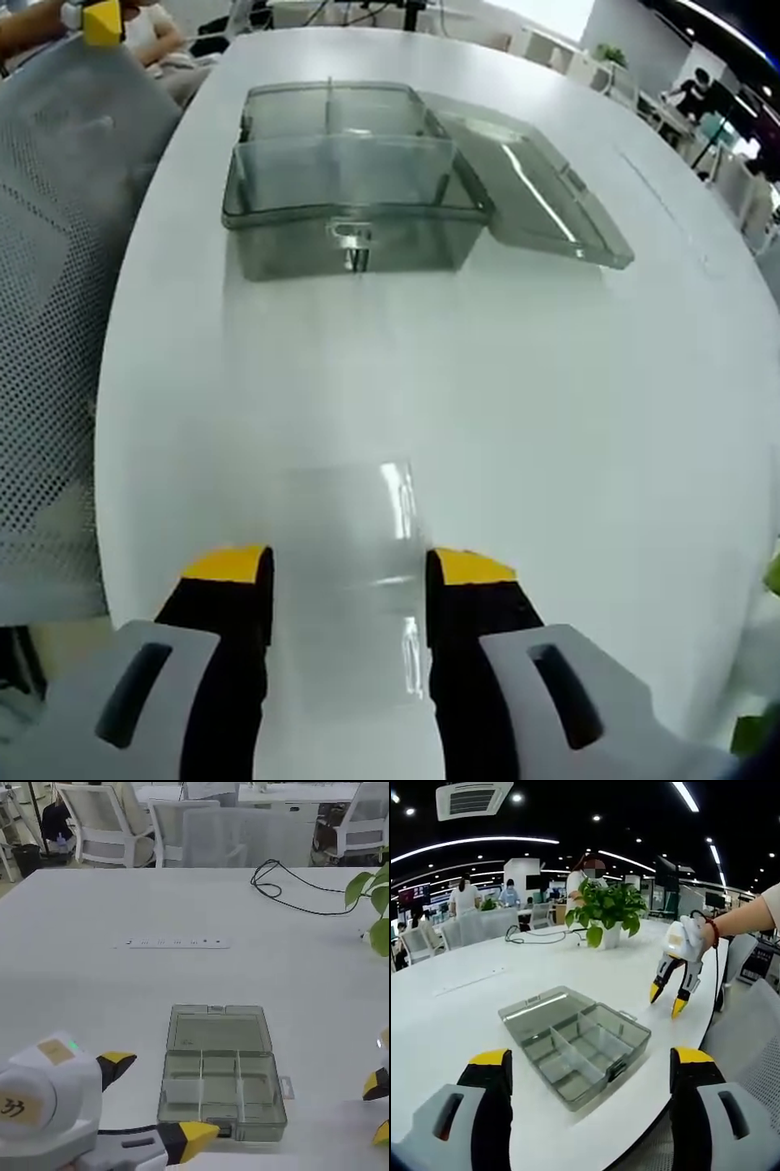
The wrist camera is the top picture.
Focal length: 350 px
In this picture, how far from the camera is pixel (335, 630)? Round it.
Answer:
11 centimeters
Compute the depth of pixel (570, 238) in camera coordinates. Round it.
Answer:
16 centimeters
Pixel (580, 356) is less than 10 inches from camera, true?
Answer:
Yep
